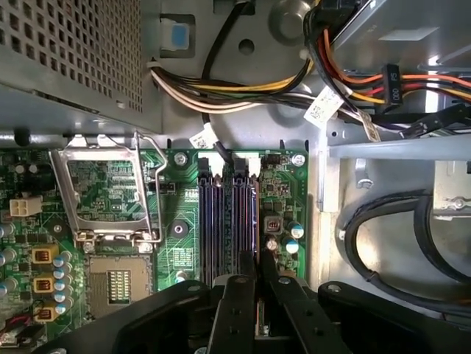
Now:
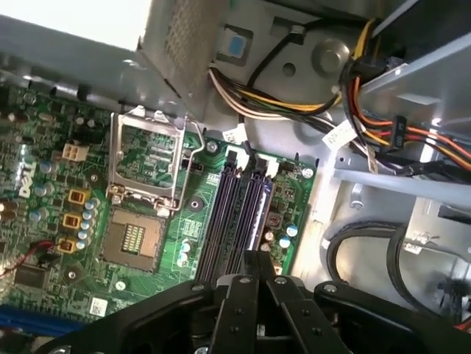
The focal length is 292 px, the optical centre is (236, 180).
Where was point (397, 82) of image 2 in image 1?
[374, 19]
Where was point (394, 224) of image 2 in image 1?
[414, 193]
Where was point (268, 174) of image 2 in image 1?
[251, 174]
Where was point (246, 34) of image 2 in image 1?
[186, 19]
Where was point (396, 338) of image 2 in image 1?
on the gripper
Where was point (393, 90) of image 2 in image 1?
[372, 32]
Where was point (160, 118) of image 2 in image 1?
[106, 142]
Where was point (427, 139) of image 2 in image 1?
[428, 83]
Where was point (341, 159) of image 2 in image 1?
[334, 134]
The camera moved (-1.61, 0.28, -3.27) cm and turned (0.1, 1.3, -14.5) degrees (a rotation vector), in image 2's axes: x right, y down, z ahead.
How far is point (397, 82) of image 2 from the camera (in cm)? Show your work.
In image 1: (374, 19)
Lens distortion: small
With the camera's turn undone = (374, 19) rotated by (-0.1, -1.3, 14.5) degrees = (401, 60)
Disparity in y = 60 - 82 = -22 px
Pixels from centre = 60 - 180 = -120 px
Depth = (focal length * move down - pixels from centre * move ahead) / disparity = (292 * 0.28 - (-120) * (-3.27)) / (-22) = (81.76 - 392.4) / (-22) = -310.64 / (-22) = 14.1 cm
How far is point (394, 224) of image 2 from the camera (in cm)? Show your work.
In image 1: (414, 193)
Lens distortion: small
With the camera's turn undone = (414, 193) rotated by (-0.1, -1.3, 14.5) degrees = (396, 236)
Disparity in y = 236 - 224 = 12 px
Pixels from centre = 236 - 180 = 56 px
Depth = (focal length * move down - pixels from centre * move ahead) / disparity = (292 * 0.28 - 56 * (-3.27)) / 12 = (81.76 - (-183.12)) / 12 = 264.88 / 12 = 22.1 cm
